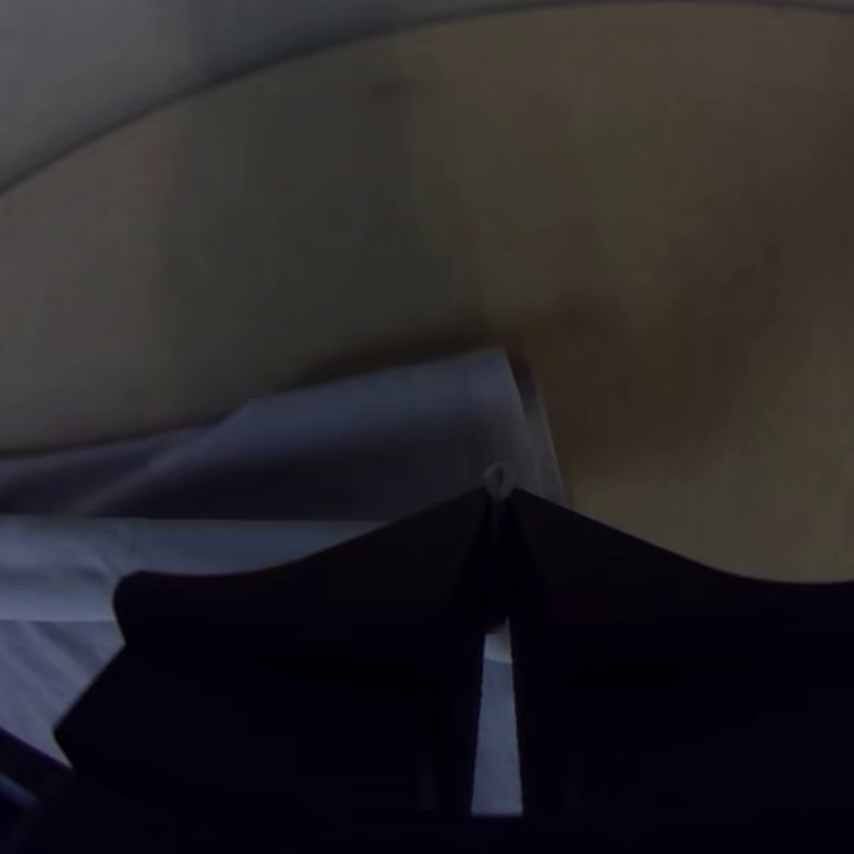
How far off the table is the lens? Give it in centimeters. 17.6
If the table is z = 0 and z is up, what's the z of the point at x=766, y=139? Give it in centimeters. 0.0
